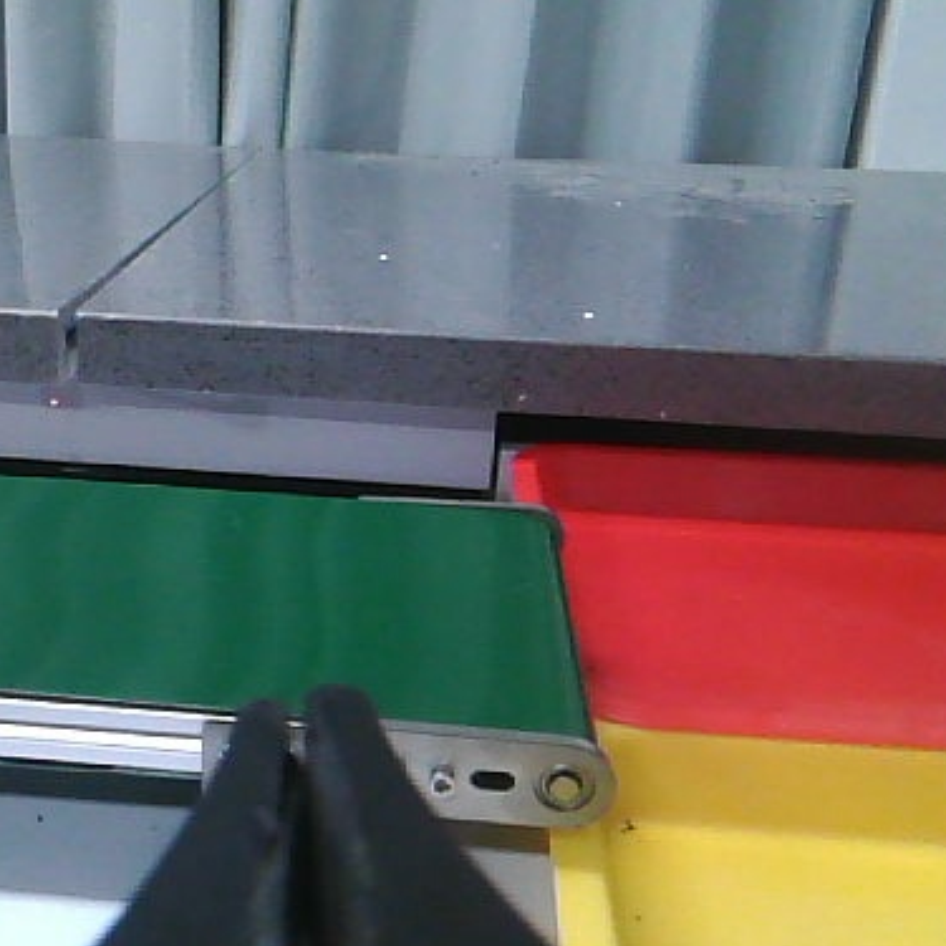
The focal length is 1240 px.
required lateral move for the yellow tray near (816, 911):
Right
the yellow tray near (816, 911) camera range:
37.4 centimetres
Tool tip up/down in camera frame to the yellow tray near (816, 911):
Down
